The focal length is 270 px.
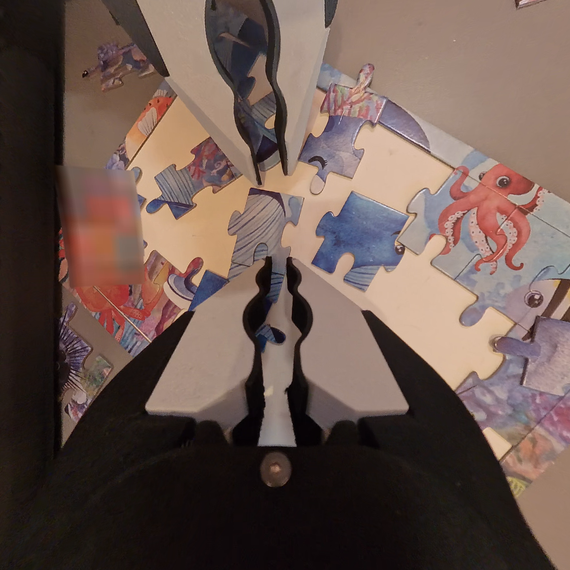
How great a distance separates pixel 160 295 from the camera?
17.0cm

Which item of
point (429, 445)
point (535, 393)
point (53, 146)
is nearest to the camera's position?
point (429, 445)

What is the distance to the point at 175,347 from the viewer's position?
0.259ft

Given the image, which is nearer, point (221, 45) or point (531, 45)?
point (531, 45)

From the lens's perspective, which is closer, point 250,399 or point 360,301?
point 250,399

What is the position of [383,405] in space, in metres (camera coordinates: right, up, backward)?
(0.024, -0.030, -0.065)

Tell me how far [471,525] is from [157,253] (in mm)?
181

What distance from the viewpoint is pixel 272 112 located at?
0.16 meters

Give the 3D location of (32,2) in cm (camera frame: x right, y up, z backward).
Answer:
(-17.8, 19.9, -18.4)

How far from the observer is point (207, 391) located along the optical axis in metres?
0.07

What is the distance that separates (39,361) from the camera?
0.17 meters

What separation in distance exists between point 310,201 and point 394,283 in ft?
0.22

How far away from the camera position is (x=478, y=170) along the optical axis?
140mm

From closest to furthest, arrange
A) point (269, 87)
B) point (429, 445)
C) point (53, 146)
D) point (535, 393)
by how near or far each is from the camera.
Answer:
point (429, 445) < point (535, 393) < point (269, 87) < point (53, 146)

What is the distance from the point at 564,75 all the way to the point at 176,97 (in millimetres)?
216

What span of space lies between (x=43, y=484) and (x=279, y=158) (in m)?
0.25

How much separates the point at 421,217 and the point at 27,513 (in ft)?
0.96

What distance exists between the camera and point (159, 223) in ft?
0.57

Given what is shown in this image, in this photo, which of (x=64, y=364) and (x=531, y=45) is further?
(x=64, y=364)

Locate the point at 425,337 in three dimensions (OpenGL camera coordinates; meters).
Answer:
(0.073, -0.028, -0.140)

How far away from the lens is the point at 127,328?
17.3 cm

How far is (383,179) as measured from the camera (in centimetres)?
14.9

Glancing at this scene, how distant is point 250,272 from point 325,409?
67 millimetres
